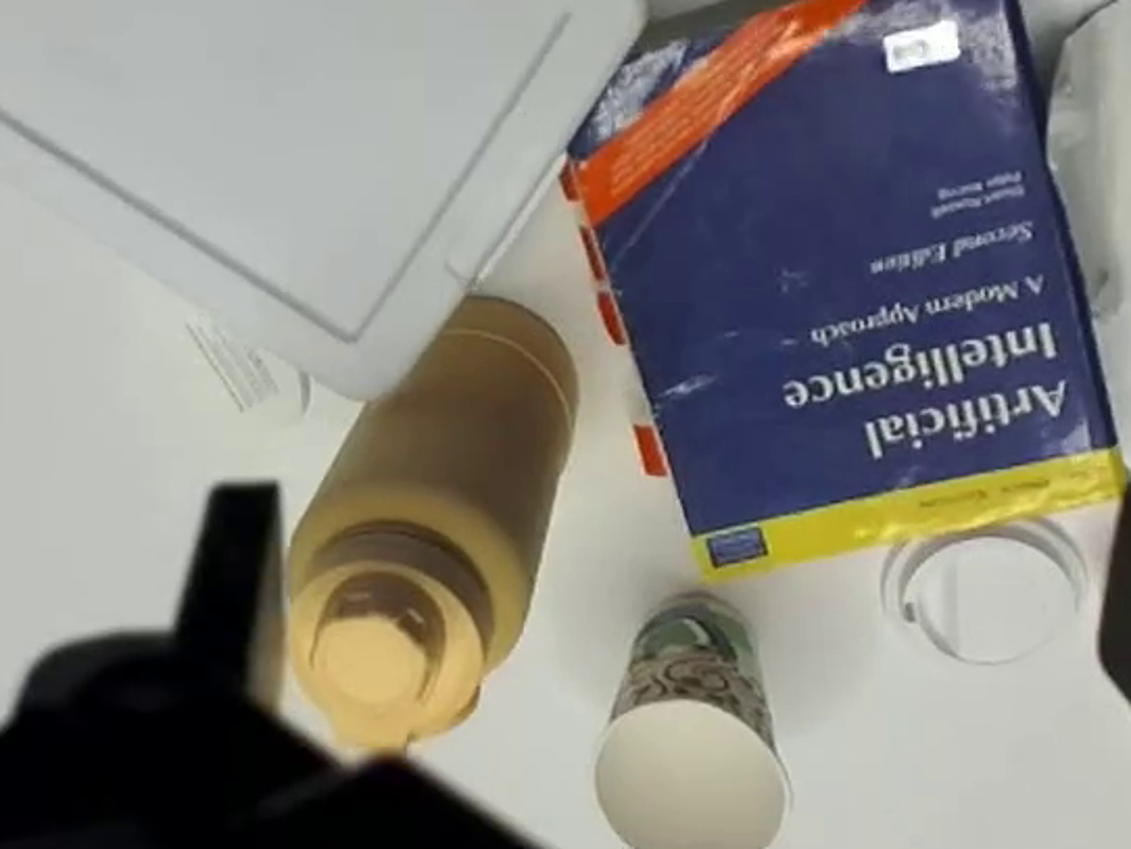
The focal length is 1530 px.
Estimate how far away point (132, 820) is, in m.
0.106
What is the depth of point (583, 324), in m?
0.708
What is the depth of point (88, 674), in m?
0.117
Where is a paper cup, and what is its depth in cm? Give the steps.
Pixel: (691, 783)
Edge pixels: (595, 759), (769, 717)
Size in the image = √((769 - 595)² + (759 - 717)²) = 179 px
True size ≈ 7.7 cm
Distance = focal length · true size / size in the image = 1530 · 7.7 / 179 = 65.8 cm
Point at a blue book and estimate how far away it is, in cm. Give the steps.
Pixel: (812, 188)
Edge pixels: (614, 310), (1059, 210)
Size in the image = √((1059 - 614)² + (310 - 210)²) = 456 px
True size ≈ 18.1 cm
Distance = focal length · true size / size in the image = 1530 · 18.1 / 456 = 60.7 cm
